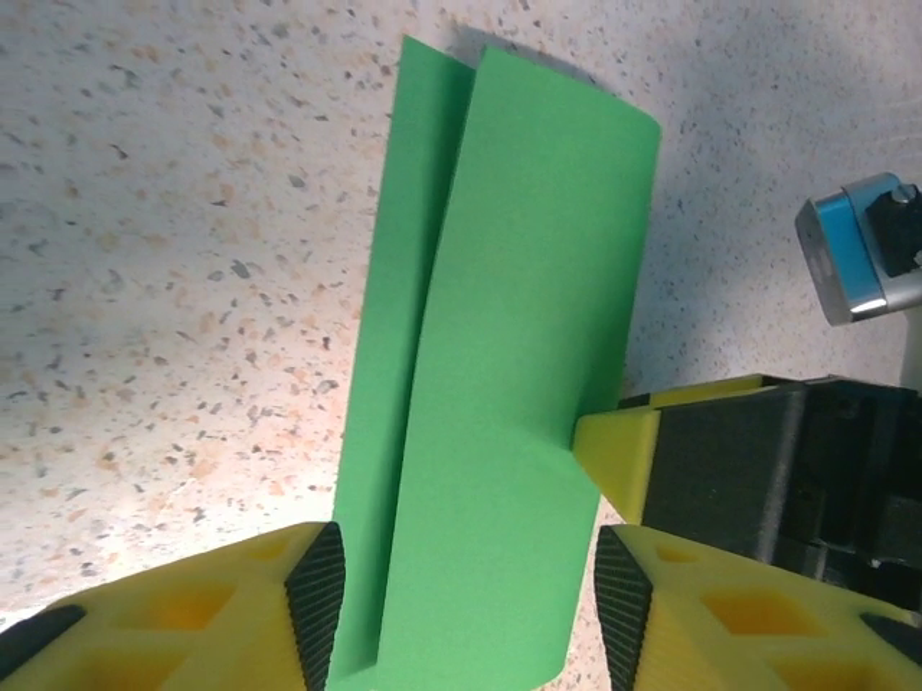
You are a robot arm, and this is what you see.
the green paper sheet near <523, 337> distance to camera: 18.9 cm
left or right the green paper sheet near <523, 337>: right
